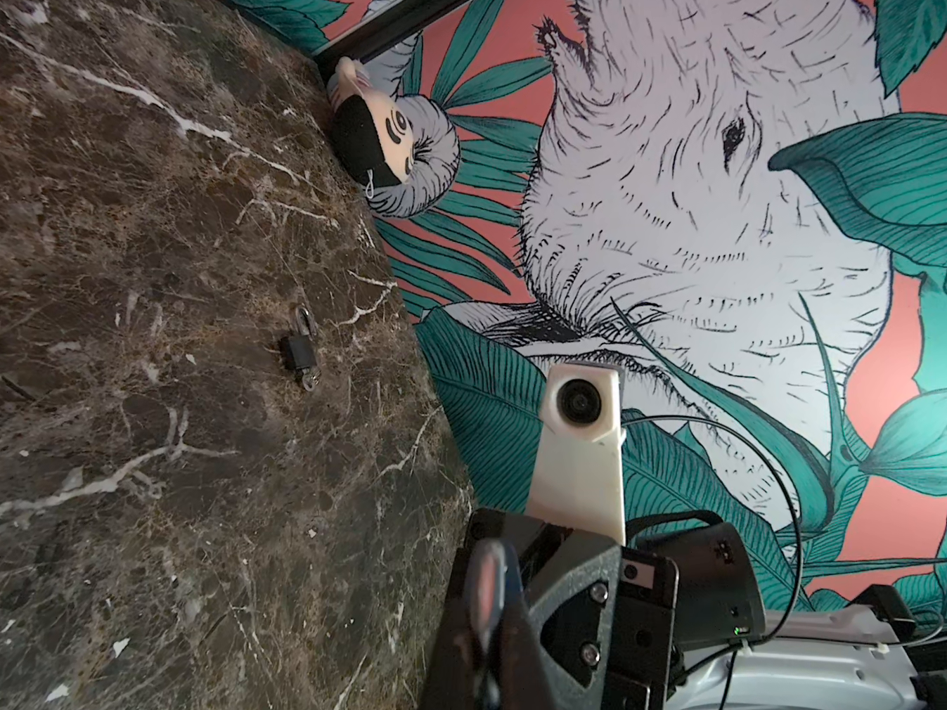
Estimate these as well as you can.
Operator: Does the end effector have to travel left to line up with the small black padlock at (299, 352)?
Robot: yes
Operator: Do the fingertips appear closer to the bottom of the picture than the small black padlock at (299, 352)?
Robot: yes
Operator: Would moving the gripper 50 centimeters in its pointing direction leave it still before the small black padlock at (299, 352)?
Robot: no
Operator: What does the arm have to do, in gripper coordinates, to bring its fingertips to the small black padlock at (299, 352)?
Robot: 16.8 centimeters to the left / 9.9 centimeters down / 31.6 centimeters forward
